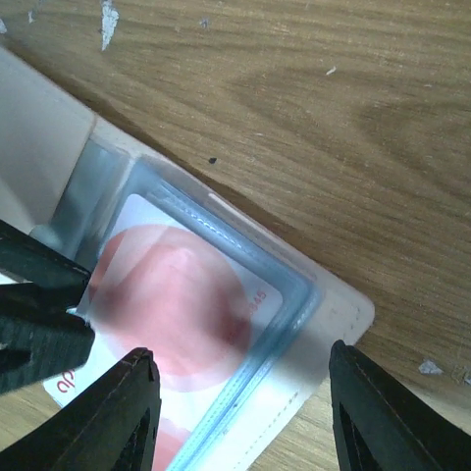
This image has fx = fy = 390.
In the end effector frame, the vertical misalignment between the approach axis and the beige card holder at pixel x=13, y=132 is 4.5 centimetres up.
The camera depth at the beige card holder is 13.7 centimetres.
To center on the beige card holder, the arm must translate left.
